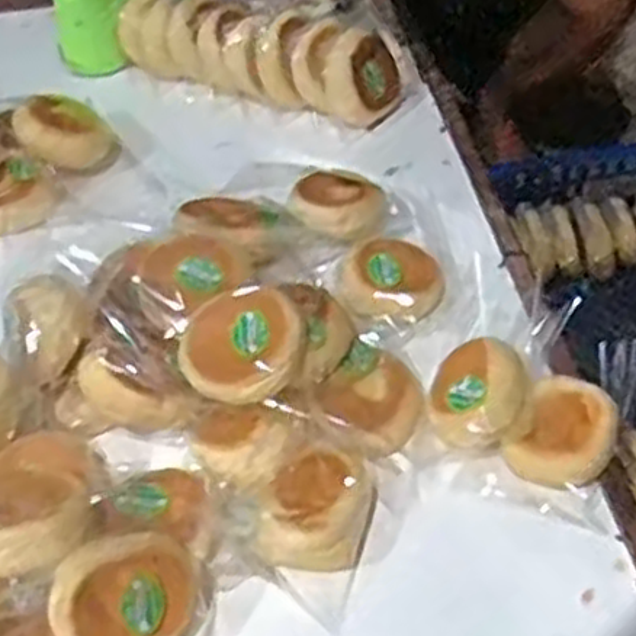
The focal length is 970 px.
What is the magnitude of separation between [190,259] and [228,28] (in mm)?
354

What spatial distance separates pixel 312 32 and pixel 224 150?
0.503ft

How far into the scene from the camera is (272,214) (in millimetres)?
852

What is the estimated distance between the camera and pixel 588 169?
3.914ft

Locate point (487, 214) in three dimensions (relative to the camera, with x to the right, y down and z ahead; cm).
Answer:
(16.4, -10.0, 92.7)

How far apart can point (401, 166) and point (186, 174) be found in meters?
0.214

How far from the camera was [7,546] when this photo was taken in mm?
630

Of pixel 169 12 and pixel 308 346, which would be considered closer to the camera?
pixel 308 346

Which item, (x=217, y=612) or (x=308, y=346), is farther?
(x=308, y=346)

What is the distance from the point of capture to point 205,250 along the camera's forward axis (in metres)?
0.782

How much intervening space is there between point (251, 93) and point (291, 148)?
0.320 feet

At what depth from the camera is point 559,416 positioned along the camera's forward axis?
71.0 cm

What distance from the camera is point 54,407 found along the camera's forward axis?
752 mm

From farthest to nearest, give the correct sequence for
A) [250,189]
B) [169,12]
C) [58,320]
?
[169,12] > [250,189] > [58,320]

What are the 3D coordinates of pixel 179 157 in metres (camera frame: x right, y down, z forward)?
(-0.138, -0.161, 0.991)

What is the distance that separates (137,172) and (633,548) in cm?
58.8

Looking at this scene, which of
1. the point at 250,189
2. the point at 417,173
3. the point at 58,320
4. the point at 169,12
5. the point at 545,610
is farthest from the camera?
the point at 169,12

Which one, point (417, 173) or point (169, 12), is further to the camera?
point (169, 12)

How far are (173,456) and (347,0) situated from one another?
665 mm

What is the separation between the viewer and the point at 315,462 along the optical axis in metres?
0.705

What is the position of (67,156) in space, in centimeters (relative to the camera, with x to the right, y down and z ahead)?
(-24.1, -15.6, 96.3)

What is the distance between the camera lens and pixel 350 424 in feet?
2.418

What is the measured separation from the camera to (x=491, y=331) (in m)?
0.806
